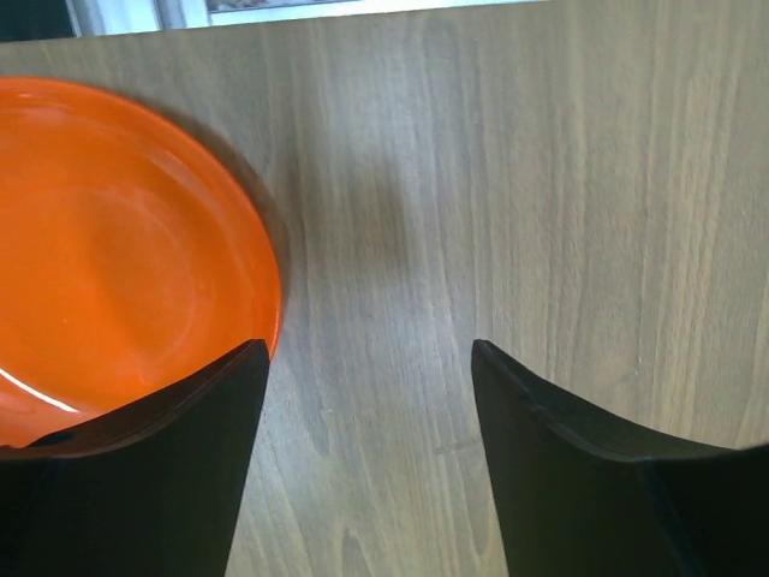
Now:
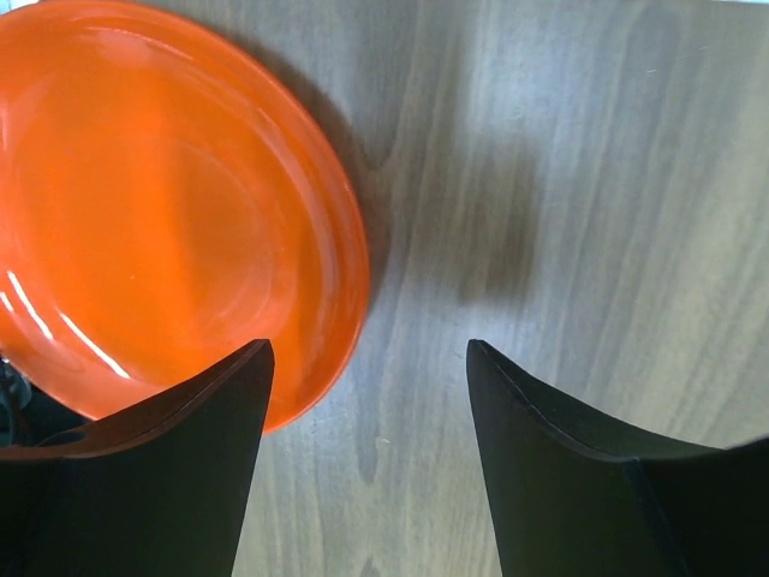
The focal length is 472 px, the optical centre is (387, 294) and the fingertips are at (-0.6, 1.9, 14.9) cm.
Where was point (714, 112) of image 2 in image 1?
[499, 80]
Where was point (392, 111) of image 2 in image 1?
[262, 127]
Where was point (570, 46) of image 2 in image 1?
[383, 52]
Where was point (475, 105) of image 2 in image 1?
[326, 110]
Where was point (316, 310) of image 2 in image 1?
[240, 309]
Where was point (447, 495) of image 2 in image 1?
[395, 445]
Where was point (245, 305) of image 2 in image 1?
[175, 321]
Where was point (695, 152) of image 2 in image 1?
[495, 112]
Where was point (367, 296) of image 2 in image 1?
[279, 286]
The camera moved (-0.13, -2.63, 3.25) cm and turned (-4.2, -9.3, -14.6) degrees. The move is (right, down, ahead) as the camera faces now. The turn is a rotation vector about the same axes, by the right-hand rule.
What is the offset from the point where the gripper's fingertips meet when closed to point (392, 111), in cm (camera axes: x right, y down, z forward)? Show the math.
In image 1: (262, 127)
Lens distortion: small
With the camera's turn undone = (262, 127) rotated by (4.2, 9.3, 14.6) degrees = (388, 74)
Parallax in y = 74 - 111 = -37 px
Pixels from centre = 74 - 294 = -220 px
Depth = (focal length × move down - pixels from centre × move ahead) / parallax = (472 × (-2.63) - (-220) × 3.25) / (-37) = (-1241.36 - (-715)) / (-37) = -526.36 / (-37) = 14.2 cm
Right of the camera = (x - centre x) × depth / focal length = (392 - 387) × 14.2 / 472 = 0.2 cm
Down from the camera = (y - centre y) × depth / focal length = (111 - 294) × 14.2 / 472 = -5.5 cm
From the fingertips = (right, down, depth) - fingertips = (0.2, -5.5, 14.2) - (-0.6, 1.9, 14.9) = (0.8, -7.4, -0.7) cm
Between the fingers? no
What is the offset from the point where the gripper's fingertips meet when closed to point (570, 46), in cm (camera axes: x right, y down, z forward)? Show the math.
In image 1: (383, 52)
Lens distortion: small
With the camera's turn undone = (383, 52) rotated by (4.2, 9.3, 14.6) degrees = (531, 18)
Parallax in x = 531 - 570 = -39 px
Pixels from centre = 531 - 387 = 144 px
Depth = (focal length × move right - pixels from centre × move ahead) / parallax = (472 × (-0.13) - 144 × 3.25) / (-39) = (-61.36 - 468) / (-39) = -529.36 / (-39) = 13.6 cm
Right of the camera = (x - centre x) × depth / focal length = (570 - 387) × 13.6 / 472 = 5.3 cm
Down from the camera = (y - centre y) × depth / focal length = (46 - 294) × 13.6 / 472 = -7.1 cm
From the fingertips = (right, down, depth) - fingertips = (5.3, -7.1, 13.6) - (-0.6, 1.9, 14.9) = (5.9, -9.0, -1.3) cm
Between the fingers? no
